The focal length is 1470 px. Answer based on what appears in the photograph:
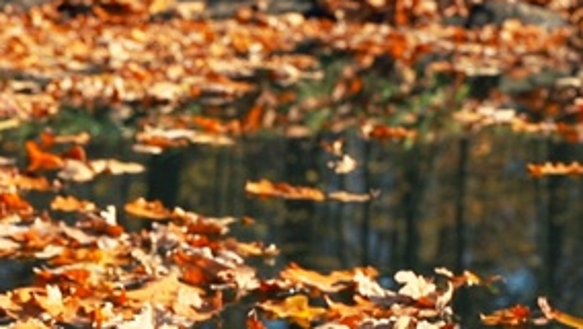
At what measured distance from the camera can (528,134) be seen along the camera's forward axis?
6662 mm

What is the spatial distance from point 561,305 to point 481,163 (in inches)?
77.7

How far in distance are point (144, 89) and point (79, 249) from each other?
11.1 feet

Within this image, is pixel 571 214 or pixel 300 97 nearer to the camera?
pixel 571 214

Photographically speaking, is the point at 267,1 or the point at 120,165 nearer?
the point at 120,165

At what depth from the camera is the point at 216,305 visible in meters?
3.97

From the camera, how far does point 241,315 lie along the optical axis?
395cm

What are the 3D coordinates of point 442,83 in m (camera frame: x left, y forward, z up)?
(-0.83, 8.22, 0.45)

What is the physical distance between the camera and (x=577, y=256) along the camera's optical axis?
4614mm

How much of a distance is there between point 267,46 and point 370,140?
2.92 meters

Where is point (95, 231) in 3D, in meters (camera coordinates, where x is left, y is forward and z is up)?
(0.64, 4.73, -0.22)

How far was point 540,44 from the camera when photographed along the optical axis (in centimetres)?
958

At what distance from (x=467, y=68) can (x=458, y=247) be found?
415cm

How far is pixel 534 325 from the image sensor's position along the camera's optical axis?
393cm

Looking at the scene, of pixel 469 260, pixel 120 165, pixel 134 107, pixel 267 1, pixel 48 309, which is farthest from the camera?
pixel 267 1

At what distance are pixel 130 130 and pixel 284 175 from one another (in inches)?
45.2

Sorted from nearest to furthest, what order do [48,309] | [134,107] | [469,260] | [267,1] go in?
1. [48,309]
2. [469,260]
3. [134,107]
4. [267,1]

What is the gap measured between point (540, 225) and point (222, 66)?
12.7ft

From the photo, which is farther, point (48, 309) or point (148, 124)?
point (148, 124)

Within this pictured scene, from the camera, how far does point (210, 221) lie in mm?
4826

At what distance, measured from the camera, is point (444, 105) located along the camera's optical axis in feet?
24.5

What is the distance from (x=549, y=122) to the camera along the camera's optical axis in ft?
22.9

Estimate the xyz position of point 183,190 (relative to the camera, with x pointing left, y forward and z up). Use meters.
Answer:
(0.40, 5.43, -0.09)
